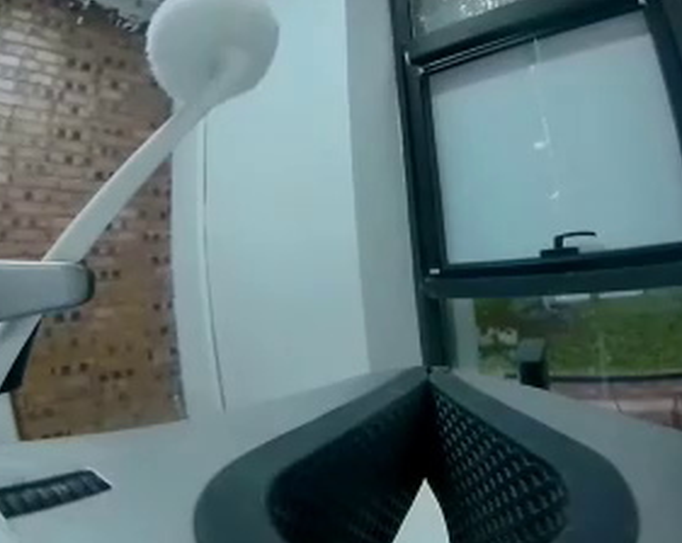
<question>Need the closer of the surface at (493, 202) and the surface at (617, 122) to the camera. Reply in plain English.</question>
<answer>Looking at the surface at (493, 202) and the surface at (617, 122), the camera sits closer to the surface at (617, 122).</answer>
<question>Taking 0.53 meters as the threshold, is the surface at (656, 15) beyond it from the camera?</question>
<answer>yes</answer>
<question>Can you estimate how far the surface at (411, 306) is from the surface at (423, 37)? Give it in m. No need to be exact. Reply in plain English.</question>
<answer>The real-world distance between the surface at (423, 37) and the surface at (411, 306) is approximately 1.3 meters.</answer>
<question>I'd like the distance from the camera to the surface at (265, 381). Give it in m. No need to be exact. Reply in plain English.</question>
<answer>From the viewpoint of this photo, the surface at (265, 381) is 2.2 meters away.</answer>
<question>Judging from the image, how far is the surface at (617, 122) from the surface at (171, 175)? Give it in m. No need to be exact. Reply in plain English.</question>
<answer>In the real scene, the surface at (617, 122) and the surface at (171, 175) are separated by 3.2 meters, point to point.</answer>
